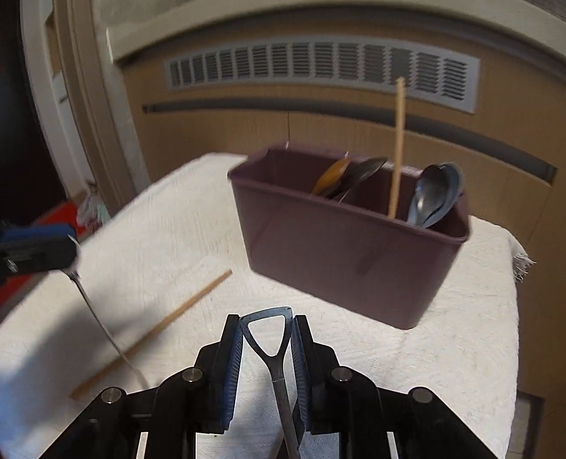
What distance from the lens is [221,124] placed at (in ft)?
1.694

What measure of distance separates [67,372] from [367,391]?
268 mm

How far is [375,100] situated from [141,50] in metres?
0.551

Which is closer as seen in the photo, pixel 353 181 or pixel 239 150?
pixel 353 181

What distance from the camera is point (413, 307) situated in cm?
18.7

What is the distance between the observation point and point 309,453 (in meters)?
0.133

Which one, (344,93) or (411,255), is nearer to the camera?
(411,255)

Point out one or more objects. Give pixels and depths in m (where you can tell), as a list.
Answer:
- loose chopstick (154, 332): 0.214 m
- shovel-shaped metal spoon (283, 393)

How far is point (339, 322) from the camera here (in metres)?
0.221

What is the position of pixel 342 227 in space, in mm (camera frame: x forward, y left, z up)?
(180, -40, 2)

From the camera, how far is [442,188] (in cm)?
18.9

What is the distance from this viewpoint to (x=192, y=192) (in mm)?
412

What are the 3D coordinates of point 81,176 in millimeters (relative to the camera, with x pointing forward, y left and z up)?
(1592, 1491, 440)

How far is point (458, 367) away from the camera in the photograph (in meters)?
0.170

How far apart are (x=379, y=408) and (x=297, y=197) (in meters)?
0.146

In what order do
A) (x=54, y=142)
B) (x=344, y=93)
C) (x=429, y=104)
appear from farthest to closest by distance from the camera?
1. (x=54, y=142)
2. (x=344, y=93)
3. (x=429, y=104)

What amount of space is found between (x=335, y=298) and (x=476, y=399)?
0.160 m

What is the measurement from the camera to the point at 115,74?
0.544m
